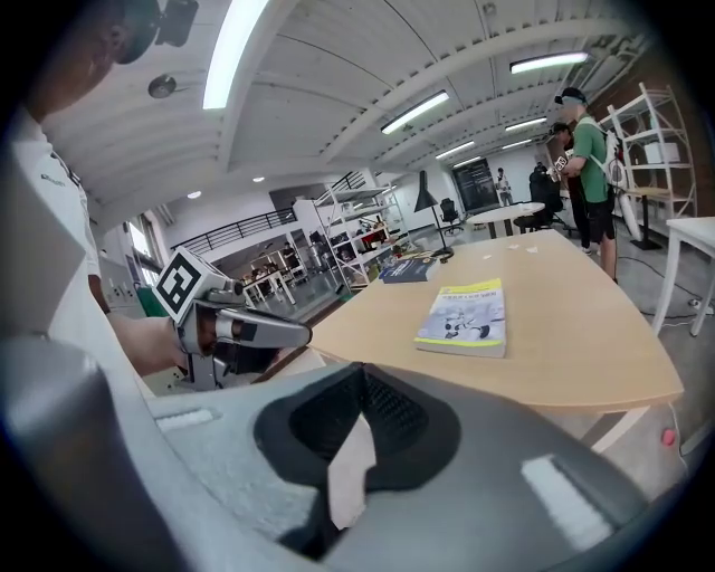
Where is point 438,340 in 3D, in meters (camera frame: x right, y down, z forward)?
(0.166, 0.123, 0.333)

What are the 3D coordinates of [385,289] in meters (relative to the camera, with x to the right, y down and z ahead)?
(0.118, 0.033, 0.793)

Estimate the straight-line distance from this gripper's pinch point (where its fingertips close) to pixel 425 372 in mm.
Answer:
267

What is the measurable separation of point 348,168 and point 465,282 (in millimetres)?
4086

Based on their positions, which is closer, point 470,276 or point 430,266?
point 470,276

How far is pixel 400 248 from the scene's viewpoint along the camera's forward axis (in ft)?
12.699

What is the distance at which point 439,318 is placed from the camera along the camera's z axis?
39.6 centimetres

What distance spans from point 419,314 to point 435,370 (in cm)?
22.1

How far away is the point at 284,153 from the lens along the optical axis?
2350 millimetres

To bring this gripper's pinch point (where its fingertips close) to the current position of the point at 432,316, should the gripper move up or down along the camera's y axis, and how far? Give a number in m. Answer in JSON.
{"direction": "down", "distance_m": 0.035}

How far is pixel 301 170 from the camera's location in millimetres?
2704

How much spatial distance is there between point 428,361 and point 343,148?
3600 mm

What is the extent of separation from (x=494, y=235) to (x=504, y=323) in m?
2.329

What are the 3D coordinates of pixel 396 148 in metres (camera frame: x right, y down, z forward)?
(0.902, -3.490, 3.629)

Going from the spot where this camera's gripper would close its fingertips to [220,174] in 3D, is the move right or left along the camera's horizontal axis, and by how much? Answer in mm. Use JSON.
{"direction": "left", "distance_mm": 2009}

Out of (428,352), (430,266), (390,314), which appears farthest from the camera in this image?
(430,266)

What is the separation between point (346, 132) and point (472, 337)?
3.441 m

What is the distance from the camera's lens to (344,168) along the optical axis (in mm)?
3469

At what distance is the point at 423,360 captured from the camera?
330 mm

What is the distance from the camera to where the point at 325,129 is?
2151 mm

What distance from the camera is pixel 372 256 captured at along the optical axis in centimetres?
308.2

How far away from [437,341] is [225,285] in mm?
388

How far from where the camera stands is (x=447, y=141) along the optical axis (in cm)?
387.2

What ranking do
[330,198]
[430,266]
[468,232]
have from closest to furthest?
1. [430,266]
2. [330,198]
3. [468,232]

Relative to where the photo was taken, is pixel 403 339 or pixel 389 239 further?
pixel 389 239

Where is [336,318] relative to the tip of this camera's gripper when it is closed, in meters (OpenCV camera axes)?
(-0.096, 0.100, 0.594)
